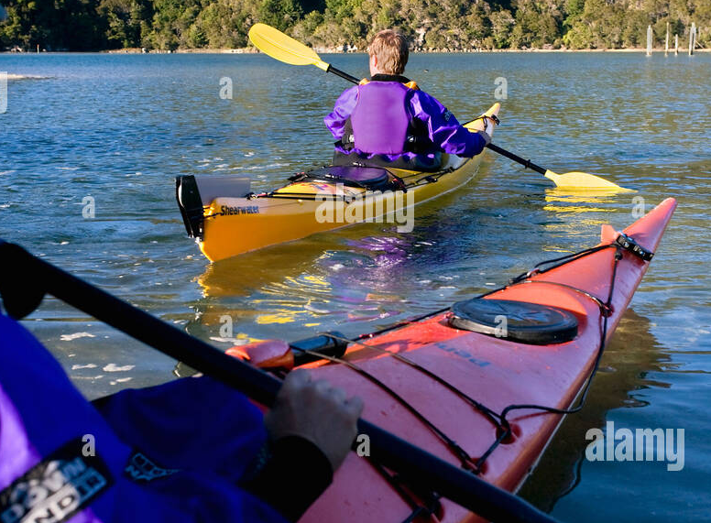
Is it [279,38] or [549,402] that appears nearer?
[549,402]

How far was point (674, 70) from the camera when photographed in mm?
44725

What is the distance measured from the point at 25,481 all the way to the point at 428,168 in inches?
306

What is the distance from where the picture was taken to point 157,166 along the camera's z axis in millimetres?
12586

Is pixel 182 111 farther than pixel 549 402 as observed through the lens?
Yes

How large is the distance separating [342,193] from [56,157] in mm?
7826

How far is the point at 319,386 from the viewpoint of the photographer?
61.5 inches

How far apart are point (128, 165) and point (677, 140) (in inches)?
367

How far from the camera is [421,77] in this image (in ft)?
136

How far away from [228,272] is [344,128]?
7.36 feet

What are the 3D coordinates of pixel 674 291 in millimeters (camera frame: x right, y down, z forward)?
(2268, 214, 6006)

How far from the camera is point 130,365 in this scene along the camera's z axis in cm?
459

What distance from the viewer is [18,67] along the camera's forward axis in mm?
61471

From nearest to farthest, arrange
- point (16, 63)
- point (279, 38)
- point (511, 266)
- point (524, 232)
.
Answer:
1. point (511, 266)
2. point (524, 232)
3. point (279, 38)
4. point (16, 63)

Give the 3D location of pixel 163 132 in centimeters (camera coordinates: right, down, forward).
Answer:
(-400, -270, 1770)

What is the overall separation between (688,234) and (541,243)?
53.6 inches

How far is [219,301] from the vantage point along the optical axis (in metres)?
5.97

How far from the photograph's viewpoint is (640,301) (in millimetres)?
5757

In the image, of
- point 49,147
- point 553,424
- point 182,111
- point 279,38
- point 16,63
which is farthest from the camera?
point 16,63

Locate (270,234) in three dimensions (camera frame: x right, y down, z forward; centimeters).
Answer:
(-71, -23, 710)

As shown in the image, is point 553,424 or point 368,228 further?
point 368,228

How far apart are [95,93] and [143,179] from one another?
2232cm

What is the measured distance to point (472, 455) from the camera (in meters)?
2.98
